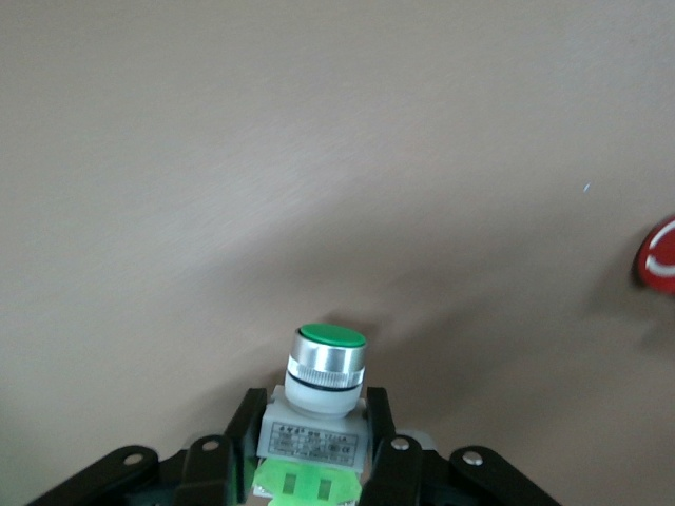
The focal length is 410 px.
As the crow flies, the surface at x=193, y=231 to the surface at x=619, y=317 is 8 inches.
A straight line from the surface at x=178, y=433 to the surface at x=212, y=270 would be 3 inches long.
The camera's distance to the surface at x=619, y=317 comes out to 7 inches.
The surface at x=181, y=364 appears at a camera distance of 7 inches.
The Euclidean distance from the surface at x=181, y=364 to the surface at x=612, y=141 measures 8 inches.
